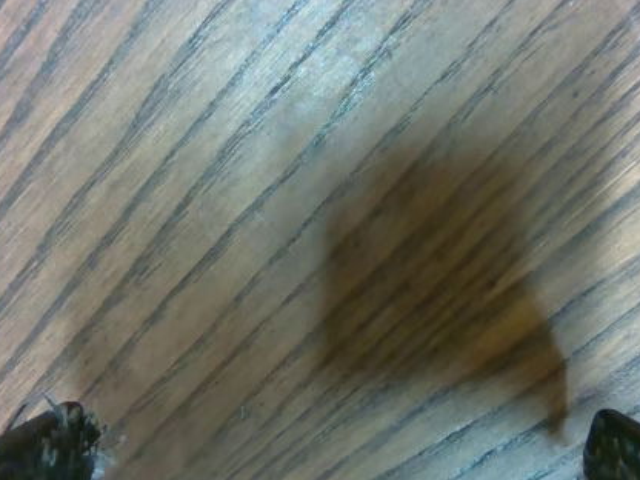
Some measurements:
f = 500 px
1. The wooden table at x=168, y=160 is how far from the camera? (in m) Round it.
roughly 0.10 m
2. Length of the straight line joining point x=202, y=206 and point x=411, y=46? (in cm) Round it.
roughly 5 cm
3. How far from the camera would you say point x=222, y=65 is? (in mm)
roughly 100 mm
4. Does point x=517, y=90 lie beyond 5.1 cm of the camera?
yep
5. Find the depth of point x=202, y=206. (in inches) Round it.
roughly 4 in
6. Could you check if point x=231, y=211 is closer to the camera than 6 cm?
nope
